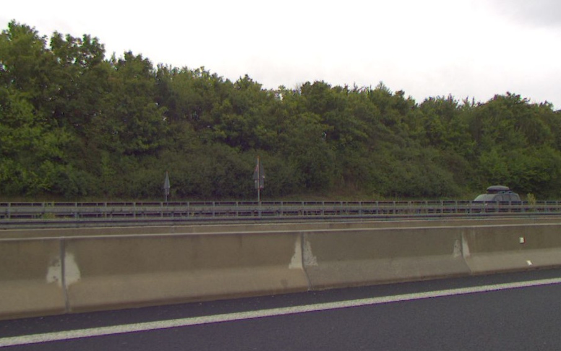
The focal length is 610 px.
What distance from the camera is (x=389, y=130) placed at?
2676 inches

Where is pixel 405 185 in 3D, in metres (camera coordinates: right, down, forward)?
(12.43, 0.99, 63.08)

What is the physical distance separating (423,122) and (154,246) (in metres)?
71.4

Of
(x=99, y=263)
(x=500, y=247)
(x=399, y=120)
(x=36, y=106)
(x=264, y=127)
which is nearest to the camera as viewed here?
(x=99, y=263)

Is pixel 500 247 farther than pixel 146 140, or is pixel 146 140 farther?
pixel 146 140

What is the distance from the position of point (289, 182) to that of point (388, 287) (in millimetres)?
46112

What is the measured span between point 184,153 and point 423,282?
4243cm

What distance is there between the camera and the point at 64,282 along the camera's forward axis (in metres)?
6.77

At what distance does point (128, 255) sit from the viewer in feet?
24.0

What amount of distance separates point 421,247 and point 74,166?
3728cm

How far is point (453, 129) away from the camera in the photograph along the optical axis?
7248cm

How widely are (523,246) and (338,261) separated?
4.57 meters

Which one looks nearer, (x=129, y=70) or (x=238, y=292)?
(x=238, y=292)

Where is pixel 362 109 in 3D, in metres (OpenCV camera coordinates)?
(8.87, -6.87, 68.13)

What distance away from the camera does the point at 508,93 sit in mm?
80343

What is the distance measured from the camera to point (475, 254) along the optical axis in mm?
11162

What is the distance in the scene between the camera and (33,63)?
44.3 metres

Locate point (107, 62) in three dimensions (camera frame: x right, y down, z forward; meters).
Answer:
(-16.83, -10.60, 57.89)

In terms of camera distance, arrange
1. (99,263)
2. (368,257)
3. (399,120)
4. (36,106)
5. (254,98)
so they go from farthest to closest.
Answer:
(399,120), (254,98), (36,106), (368,257), (99,263)

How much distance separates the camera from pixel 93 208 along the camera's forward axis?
83.0ft

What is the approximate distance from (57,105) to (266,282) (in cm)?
4104

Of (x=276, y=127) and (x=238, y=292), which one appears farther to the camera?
(x=276, y=127)

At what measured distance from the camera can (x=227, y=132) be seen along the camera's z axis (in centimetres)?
5348
